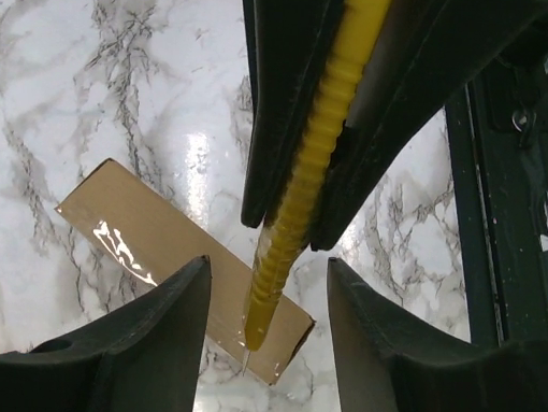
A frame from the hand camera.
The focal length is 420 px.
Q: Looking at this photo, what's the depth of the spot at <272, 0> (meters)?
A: 0.069 meters
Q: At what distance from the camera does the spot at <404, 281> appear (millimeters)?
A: 382 millimeters
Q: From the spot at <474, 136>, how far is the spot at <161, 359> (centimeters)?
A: 43.2 centimeters
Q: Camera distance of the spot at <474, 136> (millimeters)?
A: 437 millimeters
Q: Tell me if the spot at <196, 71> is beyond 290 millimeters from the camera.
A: yes
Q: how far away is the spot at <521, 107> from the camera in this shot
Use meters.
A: 0.437 meters
